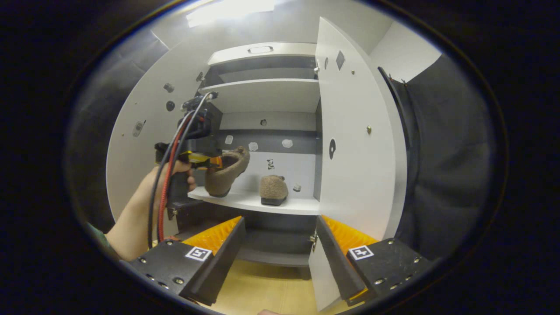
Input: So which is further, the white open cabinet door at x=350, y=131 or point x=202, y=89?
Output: Point x=202, y=89, I'd say.
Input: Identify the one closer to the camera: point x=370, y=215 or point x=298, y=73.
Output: Point x=370, y=215, it seems.
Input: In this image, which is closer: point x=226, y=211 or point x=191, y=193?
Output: The nearer one is point x=191, y=193.
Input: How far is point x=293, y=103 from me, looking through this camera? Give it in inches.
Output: It's 22 inches away.
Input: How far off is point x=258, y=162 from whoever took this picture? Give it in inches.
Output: About 25 inches.
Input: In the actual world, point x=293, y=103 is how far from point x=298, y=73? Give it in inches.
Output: Somewhere around 7 inches.
